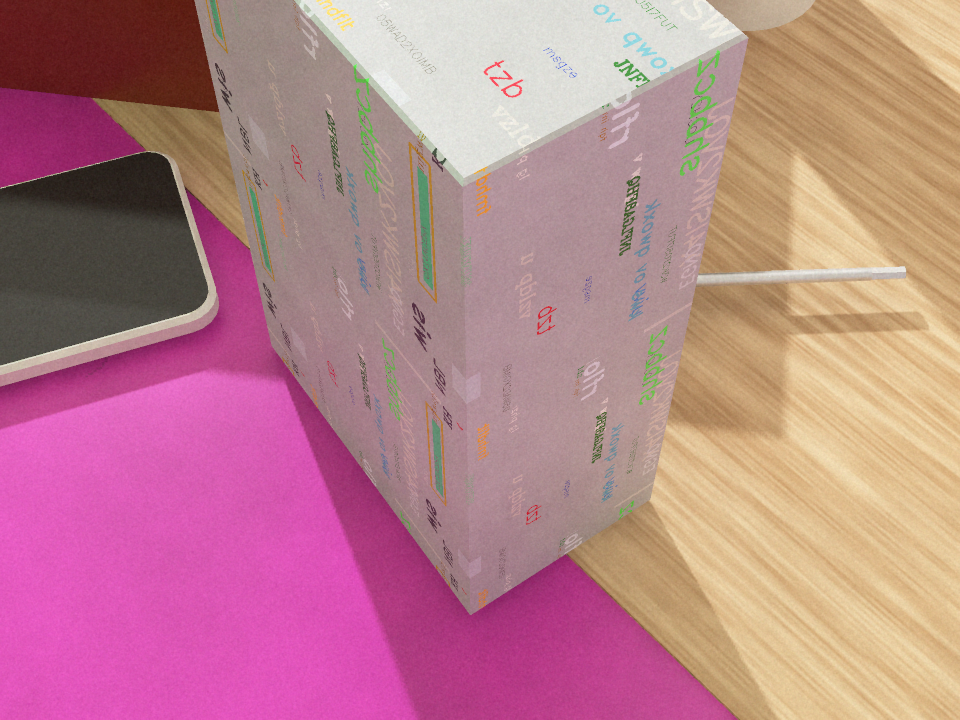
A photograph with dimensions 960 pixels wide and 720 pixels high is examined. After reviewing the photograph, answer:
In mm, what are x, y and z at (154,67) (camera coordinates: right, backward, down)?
(-101, -429, -91)

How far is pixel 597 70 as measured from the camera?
223mm

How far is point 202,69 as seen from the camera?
1.400 feet

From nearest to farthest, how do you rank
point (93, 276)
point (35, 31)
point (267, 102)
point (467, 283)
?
point (467, 283), point (267, 102), point (93, 276), point (35, 31)

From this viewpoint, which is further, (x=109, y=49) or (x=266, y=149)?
(x=109, y=49)

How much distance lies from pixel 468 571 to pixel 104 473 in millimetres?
110

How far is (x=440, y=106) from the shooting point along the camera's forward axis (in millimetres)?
219

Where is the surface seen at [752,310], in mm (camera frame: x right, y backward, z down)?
(79, -397, -14)

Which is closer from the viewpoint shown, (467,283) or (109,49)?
(467,283)

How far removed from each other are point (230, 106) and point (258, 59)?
36 mm

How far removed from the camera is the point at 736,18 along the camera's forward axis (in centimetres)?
45.8

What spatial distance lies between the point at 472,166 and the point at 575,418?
97 millimetres

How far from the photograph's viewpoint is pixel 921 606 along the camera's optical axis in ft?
1.134

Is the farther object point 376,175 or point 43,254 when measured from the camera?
point 43,254

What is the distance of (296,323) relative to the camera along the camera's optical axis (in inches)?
13.77

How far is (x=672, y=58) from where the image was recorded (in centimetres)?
22.5

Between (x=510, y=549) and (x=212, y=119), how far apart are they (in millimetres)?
190

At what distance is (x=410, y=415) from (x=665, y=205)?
7.9cm

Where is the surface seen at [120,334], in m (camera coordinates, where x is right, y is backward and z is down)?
(-0.100, -0.383, -0.007)

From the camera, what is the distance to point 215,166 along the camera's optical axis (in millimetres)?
429

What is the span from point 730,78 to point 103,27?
24.8 centimetres

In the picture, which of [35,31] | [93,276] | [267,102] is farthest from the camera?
[35,31]

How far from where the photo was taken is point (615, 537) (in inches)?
14.04
